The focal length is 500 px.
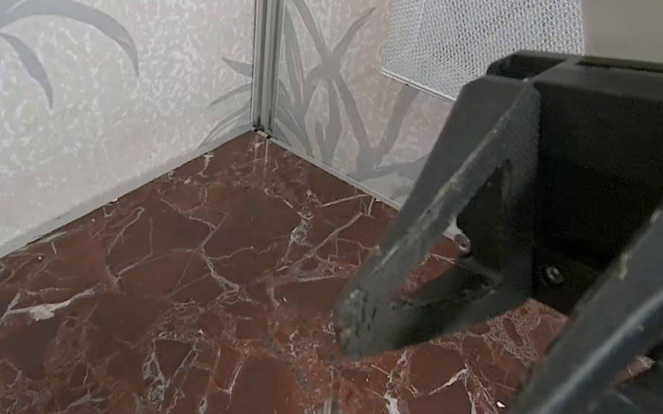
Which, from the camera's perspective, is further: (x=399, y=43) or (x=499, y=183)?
(x=399, y=43)

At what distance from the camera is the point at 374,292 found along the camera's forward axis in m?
0.115

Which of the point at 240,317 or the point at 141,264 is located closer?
the point at 240,317

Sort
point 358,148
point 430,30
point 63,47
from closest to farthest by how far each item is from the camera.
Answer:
point 63,47 → point 430,30 → point 358,148

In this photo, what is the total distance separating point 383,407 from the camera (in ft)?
1.631

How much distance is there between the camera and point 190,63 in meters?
0.751

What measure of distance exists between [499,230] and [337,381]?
1.314 feet

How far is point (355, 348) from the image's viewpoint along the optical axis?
0.383 feet

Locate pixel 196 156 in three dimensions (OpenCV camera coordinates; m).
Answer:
(-0.214, -0.074, 0.785)

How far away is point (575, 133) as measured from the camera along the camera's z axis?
134 millimetres

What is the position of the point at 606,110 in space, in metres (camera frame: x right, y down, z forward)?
(0.067, -0.022, 0.125)

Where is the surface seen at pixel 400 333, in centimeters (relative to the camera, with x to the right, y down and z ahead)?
(1.7, 3.0, 12.6)

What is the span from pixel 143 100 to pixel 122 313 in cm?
30.5

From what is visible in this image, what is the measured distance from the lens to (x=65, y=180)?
649 millimetres

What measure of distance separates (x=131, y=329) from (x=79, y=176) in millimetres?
249

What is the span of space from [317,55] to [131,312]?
0.480 meters

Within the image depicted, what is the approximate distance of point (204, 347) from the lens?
0.517 m

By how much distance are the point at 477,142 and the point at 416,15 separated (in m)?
0.540

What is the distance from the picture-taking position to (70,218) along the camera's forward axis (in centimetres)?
63.4

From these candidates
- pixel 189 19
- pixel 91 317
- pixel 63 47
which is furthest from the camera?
pixel 189 19

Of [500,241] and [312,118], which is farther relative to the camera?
[312,118]

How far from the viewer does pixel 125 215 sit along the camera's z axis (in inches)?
25.71

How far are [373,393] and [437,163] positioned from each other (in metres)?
0.422
